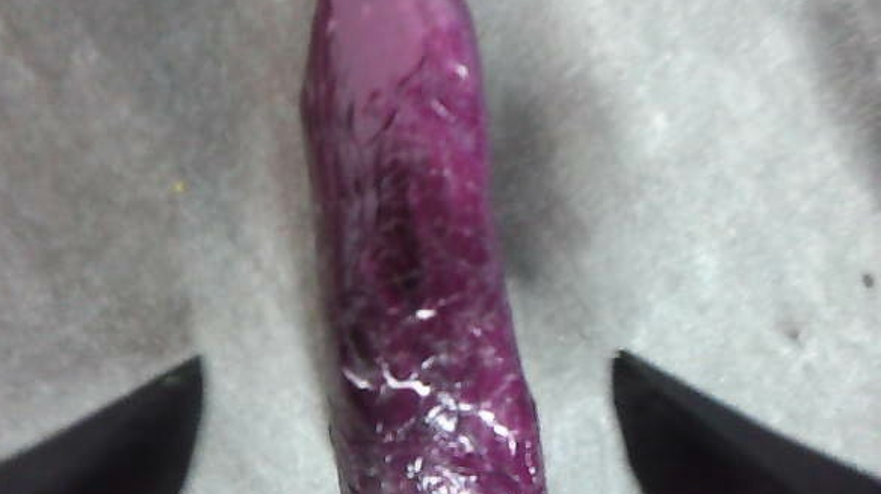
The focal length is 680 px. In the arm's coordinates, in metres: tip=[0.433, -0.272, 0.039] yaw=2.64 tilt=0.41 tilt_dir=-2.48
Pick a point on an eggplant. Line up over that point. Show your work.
Eggplant: at (432, 410)
Where the gripper would land: (408, 376)
Error right in the picture ≈ 0.001 m
Error up in the picture ≈ -0.003 m
Picture right, in the arm's axes = (cos(yaw), sin(yaw)) = (cos(2.64), sin(2.64)) = (-0.877, 0.481)
Picture up, in the arm's axes = (-sin(yaw), cos(yaw)) = (-0.481, -0.877)
Move = error right * picture right + error up * picture up = 0.001 * (-0.877, 0.481) + (-0.003) * (-0.481, -0.877) = (0.001, 0.003) m
Target = tip + move = (0.433, -0.272) + (0.001, 0.003) = (0.434, -0.269) m
Distance to move = sqrt(0.001^2 + 0.003^2) = 0.003 m
Lined up already (within 0.02 m)? 0.003 < 0.02, so yes
